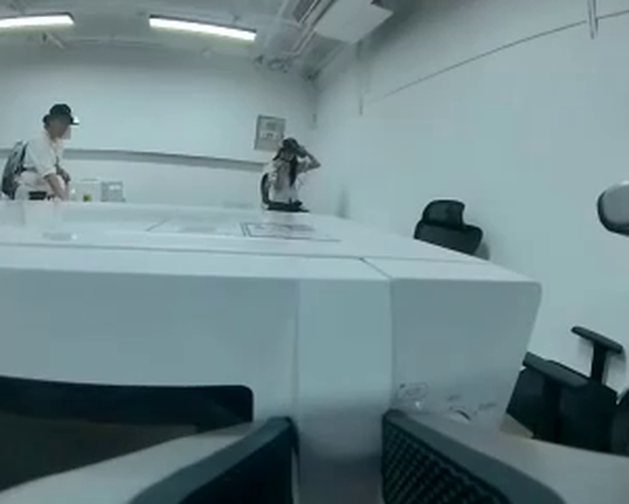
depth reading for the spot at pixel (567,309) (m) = 1.29
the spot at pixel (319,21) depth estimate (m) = 2.92
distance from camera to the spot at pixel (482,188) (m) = 1.88
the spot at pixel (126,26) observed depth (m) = 3.48
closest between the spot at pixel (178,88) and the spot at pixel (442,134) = spot at pixel (442,134)
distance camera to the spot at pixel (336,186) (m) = 4.14
